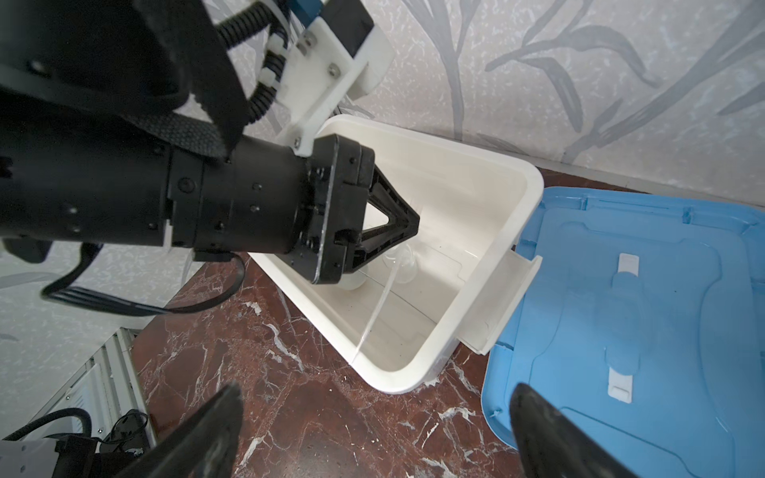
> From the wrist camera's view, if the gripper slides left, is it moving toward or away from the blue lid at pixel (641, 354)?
away from
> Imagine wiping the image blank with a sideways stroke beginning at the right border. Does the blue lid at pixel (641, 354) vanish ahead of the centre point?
yes
